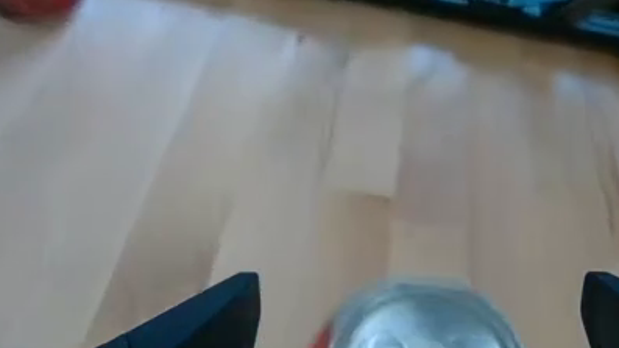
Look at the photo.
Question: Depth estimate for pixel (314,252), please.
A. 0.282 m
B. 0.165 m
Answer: A. 0.282 m

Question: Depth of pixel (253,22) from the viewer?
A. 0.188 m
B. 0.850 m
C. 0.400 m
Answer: C. 0.400 m

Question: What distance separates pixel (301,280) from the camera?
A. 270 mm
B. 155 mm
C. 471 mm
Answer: A. 270 mm

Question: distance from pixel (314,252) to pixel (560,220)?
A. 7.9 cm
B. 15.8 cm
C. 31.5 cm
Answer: B. 15.8 cm

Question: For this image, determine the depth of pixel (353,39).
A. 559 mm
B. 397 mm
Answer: B. 397 mm

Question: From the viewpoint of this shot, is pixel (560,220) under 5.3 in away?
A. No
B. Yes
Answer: A. No

